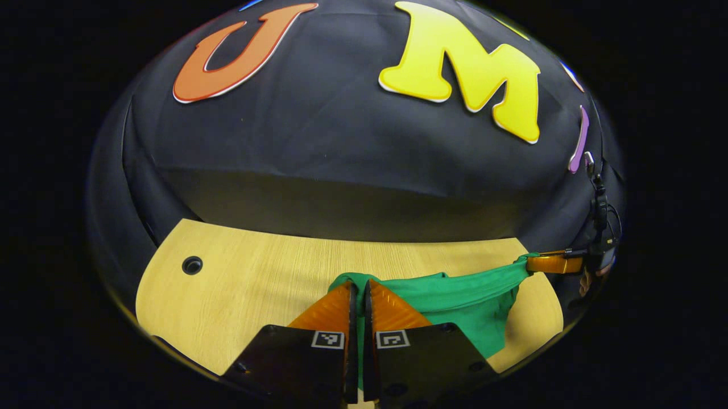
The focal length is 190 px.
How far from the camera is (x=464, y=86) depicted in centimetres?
18.5

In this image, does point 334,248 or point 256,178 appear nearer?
point 256,178

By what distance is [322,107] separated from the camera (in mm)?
203

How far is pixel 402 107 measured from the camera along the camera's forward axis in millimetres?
212

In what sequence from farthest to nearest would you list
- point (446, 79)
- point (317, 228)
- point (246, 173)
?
point (317, 228), point (246, 173), point (446, 79)

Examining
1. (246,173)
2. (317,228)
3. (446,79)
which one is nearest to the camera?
(446,79)

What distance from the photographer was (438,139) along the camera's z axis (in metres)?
0.24

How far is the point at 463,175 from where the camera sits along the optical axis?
0.28 m

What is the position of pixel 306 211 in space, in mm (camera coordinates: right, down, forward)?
(-101, 5, 317)

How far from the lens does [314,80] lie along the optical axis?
17.6 cm

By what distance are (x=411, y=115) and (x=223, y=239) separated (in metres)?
0.46

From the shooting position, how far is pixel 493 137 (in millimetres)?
239

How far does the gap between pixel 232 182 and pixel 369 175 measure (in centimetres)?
24.0

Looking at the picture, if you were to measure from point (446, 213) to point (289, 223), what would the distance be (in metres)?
0.32

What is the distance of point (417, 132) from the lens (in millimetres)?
234

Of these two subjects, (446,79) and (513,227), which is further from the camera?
(513,227)

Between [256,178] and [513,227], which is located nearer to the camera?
[256,178]

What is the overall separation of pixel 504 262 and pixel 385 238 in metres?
0.37

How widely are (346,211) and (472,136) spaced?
0.27m

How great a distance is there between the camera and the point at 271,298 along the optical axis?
246mm

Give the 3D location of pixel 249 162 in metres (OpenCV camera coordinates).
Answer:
(-0.177, -0.083, 0.239)

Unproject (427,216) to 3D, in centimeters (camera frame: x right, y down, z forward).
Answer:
(13.1, 1.7, 34.8)

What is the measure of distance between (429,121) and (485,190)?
0.669 feet
